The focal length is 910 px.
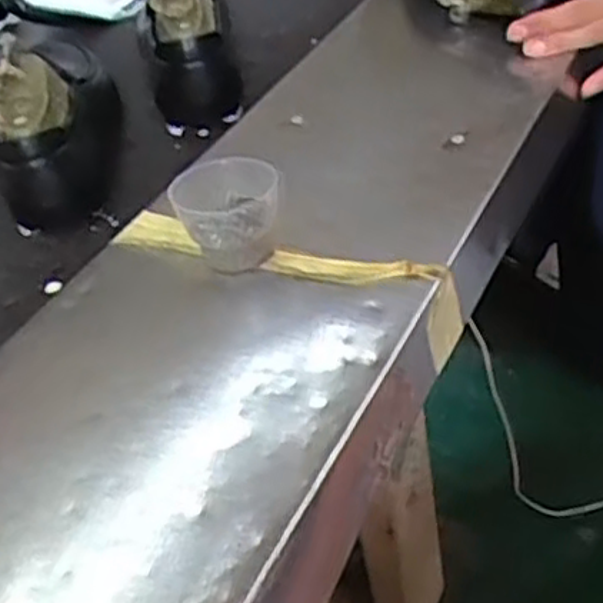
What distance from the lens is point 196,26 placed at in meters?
0.758

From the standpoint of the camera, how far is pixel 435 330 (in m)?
0.510

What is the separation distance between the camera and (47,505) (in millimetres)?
441

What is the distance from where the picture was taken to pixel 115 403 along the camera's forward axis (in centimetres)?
48.2

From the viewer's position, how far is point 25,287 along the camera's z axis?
0.644m

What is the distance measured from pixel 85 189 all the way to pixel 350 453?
0.351 m

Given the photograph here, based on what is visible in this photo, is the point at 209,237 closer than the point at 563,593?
Yes

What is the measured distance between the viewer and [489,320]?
142.6cm

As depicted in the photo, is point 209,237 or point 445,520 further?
point 445,520

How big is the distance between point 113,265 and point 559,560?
754mm

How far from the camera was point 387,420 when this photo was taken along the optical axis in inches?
18.42

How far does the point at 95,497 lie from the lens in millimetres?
441

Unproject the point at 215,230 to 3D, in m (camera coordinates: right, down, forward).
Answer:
(-0.051, -0.042, 0.543)

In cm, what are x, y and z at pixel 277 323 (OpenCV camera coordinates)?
(-1.3, 1.3, 51.5)

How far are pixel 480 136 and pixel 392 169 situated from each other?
2.66 inches

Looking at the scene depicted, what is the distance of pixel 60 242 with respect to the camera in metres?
0.682

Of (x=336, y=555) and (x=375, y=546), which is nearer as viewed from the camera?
(x=336, y=555)

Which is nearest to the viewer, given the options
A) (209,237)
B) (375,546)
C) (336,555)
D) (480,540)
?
(336,555)

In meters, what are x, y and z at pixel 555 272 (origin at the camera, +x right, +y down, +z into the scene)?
(0.373, -0.043, 1.309)

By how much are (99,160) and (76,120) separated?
3.5 centimetres

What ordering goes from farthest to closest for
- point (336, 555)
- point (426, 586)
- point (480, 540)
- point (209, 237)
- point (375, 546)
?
point (480, 540) > point (426, 586) > point (375, 546) > point (209, 237) > point (336, 555)

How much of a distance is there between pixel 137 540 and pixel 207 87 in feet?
1.460

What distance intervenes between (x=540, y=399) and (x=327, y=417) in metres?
0.876
